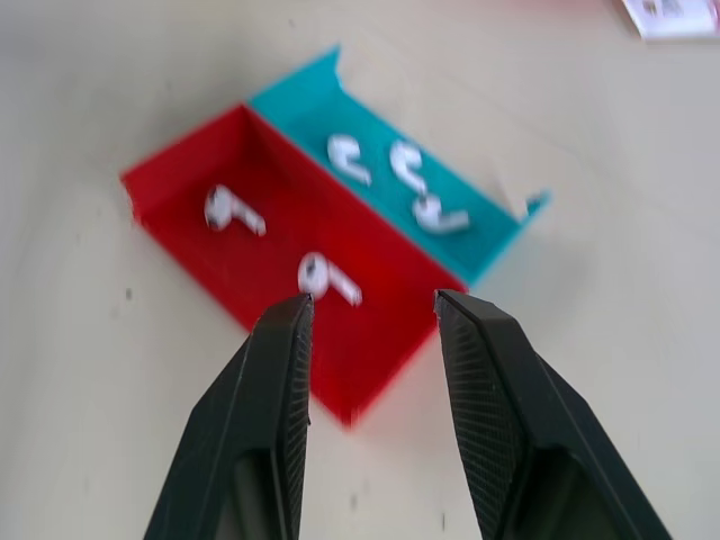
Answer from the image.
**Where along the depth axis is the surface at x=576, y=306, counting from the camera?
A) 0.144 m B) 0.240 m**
B)

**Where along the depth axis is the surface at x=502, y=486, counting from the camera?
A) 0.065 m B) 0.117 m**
A)

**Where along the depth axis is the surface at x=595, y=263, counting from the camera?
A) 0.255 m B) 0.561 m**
A)

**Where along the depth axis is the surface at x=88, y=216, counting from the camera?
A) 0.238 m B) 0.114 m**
A)

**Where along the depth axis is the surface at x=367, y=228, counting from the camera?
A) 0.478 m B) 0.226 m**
B)

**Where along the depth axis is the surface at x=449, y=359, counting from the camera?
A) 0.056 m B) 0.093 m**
B)

